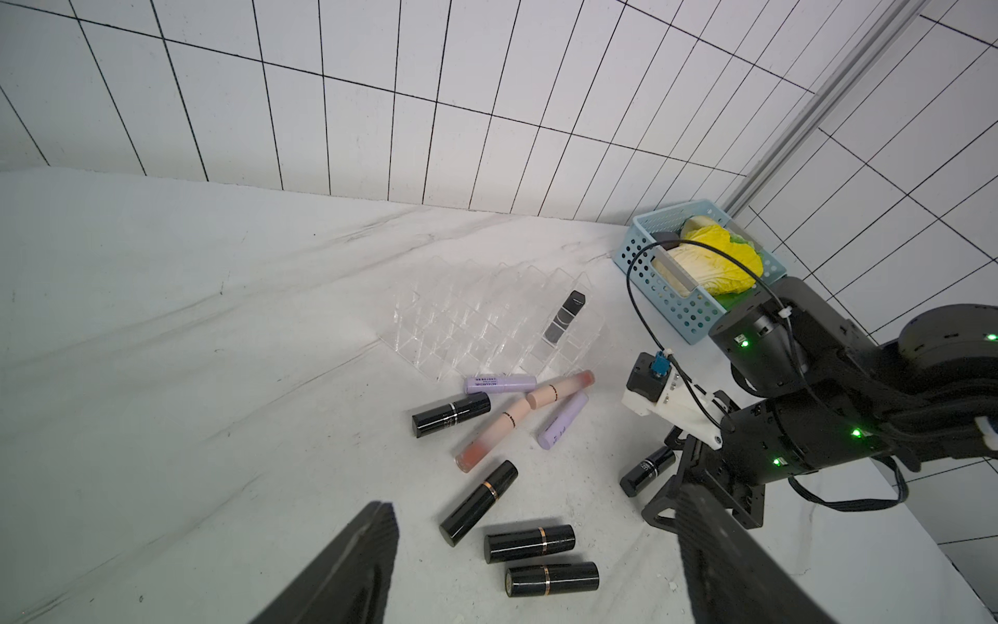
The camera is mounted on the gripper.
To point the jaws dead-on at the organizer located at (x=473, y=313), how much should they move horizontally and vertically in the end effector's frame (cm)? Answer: Left by 5.3 cm, then down by 10.9 cm.
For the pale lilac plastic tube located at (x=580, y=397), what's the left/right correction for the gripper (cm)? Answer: Right by 7.5 cm.
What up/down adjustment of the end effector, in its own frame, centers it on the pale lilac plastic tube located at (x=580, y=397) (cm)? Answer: Down by 17.7 cm.
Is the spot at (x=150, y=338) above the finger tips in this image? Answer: Yes.
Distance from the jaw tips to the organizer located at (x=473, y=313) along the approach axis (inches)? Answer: 13.0 in.
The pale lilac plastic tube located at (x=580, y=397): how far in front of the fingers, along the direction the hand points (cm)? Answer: 26.0 cm.
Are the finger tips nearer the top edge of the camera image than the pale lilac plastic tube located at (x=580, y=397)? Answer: No.
